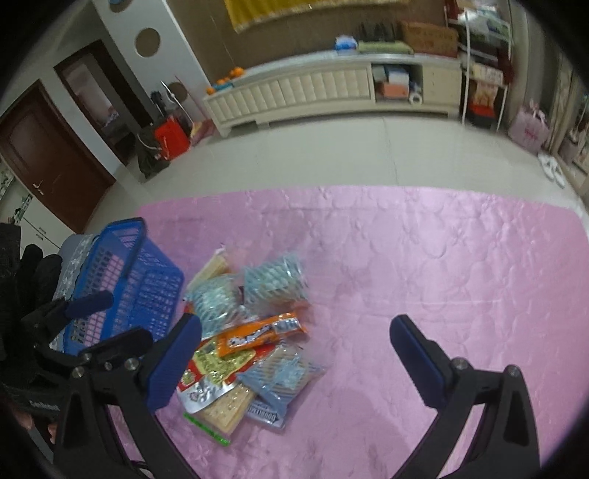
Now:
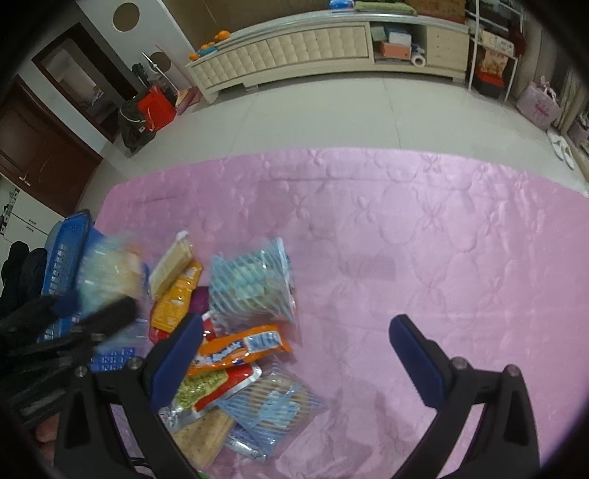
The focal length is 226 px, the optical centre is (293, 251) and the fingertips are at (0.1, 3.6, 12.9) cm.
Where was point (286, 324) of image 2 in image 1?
[303, 310]
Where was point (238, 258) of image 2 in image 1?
[266, 264]
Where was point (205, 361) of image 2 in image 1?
[240, 342]
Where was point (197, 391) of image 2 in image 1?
[229, 367]
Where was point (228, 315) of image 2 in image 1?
[257, 307]
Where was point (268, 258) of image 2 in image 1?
[288, 264]
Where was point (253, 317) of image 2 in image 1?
[276, 307]
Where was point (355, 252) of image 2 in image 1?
[354, 260]
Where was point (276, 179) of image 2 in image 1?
[294, 209]
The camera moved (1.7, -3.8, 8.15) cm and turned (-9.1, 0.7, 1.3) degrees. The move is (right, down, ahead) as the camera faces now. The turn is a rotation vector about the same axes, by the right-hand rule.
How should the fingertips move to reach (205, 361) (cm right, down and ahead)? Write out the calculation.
Same point in image 1: (240, 342)
Lens distortion: too large to triangulate
Estimated depth ≈ 18.4 cm
Right of the camera ≈ -8.4 cm
Down from the camera ≈ 10.5 cm
Offset = (right, down, depth) − fingertips = (-8.4, 10.5, 18.4) − (0.1, 3.6, 12.9) = (-8.5, 6.9, 5.5) cm
Between the fingers? no
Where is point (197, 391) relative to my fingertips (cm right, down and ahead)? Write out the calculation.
Same point in image 1: (229, 367)
Lens distortion: too large to triangulate
Estimated depth ≈ 18.3 cm
Right of the camera ≈ -9.8 cm
Down from the camera ≈ 14.3 cm
Offset = (right, down, depth) − fingertips = (-9.8, 14.3, 18.3) − (0.1, 3.6, 12.9) = (-9.9, 10.7, 5.4) cm
Between the fingers? no
